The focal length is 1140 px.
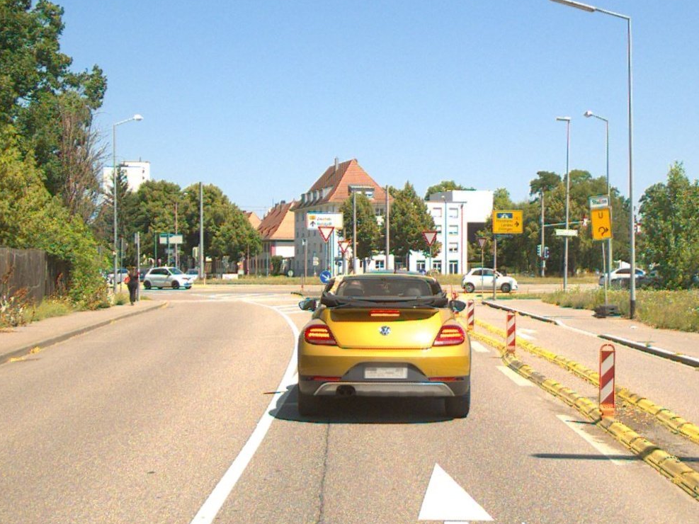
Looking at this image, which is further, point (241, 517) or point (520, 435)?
point (520, 435)

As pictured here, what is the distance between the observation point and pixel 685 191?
55.9 m

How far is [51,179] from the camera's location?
4907 cm

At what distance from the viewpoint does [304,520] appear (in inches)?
276

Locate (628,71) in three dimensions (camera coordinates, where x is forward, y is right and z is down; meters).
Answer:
(32.84, 8.06, -5.25)

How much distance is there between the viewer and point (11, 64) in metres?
49.3

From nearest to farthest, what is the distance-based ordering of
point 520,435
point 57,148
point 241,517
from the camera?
point 241,517 < point 520,435 < point 57,148

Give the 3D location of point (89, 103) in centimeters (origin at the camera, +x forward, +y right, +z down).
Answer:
(5514, -1242, -720)

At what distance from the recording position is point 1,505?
7619 millimetres

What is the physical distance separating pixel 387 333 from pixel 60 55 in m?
46.1

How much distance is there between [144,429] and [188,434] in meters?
0.67

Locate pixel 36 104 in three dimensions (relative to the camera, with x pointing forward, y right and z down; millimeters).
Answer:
(48257, -13092, -6286)

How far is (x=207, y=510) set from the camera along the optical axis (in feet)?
24.3

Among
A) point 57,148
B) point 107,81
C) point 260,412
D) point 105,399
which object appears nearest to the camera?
point 260,412

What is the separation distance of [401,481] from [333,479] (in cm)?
51

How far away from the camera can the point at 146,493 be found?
7.94m

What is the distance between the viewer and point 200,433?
10862 millimetres

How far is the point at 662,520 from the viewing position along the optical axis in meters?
7.02

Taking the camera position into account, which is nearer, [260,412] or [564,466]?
[564,466]

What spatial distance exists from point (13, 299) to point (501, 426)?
70.0ft

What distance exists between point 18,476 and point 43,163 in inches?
1732

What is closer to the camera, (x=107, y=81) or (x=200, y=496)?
(x=200, y=496)

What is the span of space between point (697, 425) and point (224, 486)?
4.84 m
